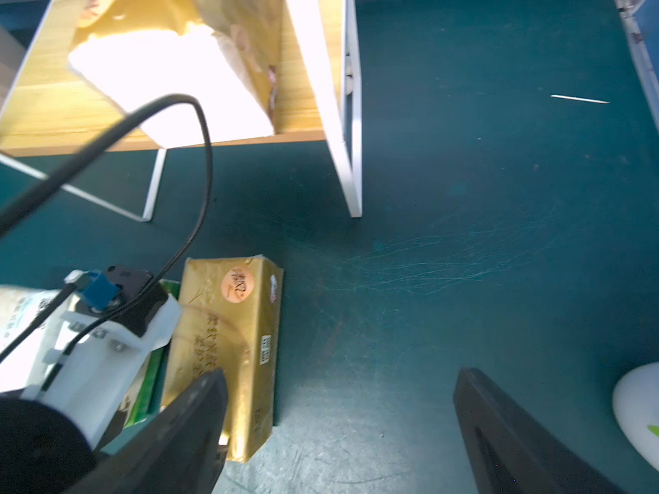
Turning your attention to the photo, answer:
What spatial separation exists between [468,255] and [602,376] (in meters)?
0.160

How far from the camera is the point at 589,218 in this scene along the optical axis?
0.307m

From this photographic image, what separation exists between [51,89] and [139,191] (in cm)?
17.2

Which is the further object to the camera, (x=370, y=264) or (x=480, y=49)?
(x=480, y=49)

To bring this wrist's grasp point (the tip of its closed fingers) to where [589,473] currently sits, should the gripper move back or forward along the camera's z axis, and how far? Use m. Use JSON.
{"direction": "back", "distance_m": 0.041}

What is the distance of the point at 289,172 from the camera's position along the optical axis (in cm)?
37.5

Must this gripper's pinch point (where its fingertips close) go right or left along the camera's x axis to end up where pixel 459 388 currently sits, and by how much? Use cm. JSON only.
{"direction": "right", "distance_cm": 4.2}

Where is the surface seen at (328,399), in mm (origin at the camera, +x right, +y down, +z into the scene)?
(-1, 150, 299)

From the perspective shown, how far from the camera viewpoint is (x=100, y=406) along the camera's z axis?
14.2cm

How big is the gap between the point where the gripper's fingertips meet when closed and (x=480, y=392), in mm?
45

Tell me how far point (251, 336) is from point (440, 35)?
1.531ft

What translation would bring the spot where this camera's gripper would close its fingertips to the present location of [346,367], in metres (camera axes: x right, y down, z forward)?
(0.016, 0.074, 0.207)

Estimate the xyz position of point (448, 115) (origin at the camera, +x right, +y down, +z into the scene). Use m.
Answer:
(0.162, -0.166, 0.365)

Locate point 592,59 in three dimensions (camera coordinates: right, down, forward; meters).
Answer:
(0.359, -0.238, 0.357)

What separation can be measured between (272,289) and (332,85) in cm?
20.4

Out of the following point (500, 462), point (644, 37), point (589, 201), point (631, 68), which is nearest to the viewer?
point (500, 462)

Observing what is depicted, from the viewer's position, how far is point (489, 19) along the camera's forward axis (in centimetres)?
39.8

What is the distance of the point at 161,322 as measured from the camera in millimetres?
181

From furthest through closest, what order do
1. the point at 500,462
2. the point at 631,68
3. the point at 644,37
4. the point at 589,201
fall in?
the point at 644,37 → the point at 631,68 → the point at 589,201 → the point at 500,462

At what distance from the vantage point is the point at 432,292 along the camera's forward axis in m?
0.311

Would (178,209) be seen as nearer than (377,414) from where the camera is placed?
No

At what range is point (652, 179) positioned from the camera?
1.010 feet

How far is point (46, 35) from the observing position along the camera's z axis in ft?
0.861

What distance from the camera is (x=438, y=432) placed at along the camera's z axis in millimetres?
278

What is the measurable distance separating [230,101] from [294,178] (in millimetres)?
206

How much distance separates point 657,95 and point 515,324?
36.2cm

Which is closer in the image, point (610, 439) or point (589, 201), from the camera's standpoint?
point (610, 439)
